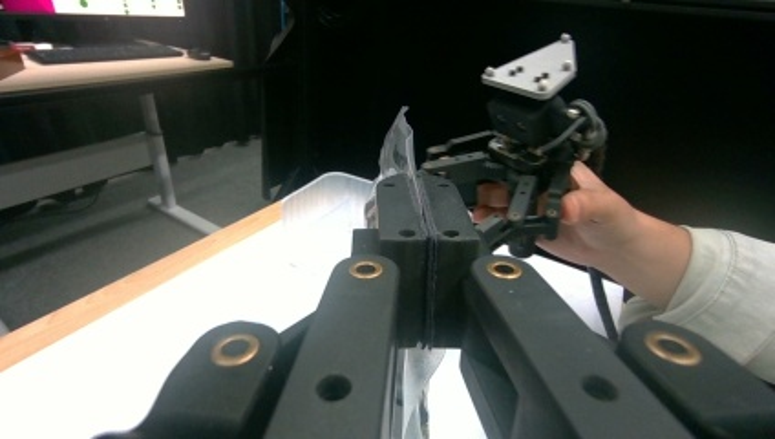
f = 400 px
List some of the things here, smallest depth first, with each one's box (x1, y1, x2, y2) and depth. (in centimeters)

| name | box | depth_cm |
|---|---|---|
| clear plastic container | [281, 172, 373, 273] | 58.5 |
| black keyboard | [26, 44, 183, 64] | 120.7 |
| black computer mouse | [186, 48, 210, 60] | 132.4 |

